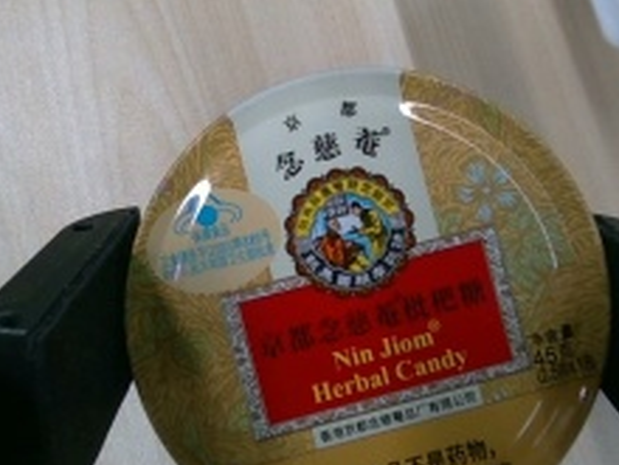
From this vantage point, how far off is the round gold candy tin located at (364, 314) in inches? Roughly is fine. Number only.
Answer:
3
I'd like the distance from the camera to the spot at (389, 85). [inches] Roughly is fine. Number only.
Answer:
3
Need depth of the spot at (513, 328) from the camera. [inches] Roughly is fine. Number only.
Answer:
3
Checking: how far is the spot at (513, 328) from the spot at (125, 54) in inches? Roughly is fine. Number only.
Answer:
5
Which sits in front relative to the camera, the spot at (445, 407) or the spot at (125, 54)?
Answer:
spot at (445, 407)
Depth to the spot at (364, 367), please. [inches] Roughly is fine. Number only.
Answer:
3
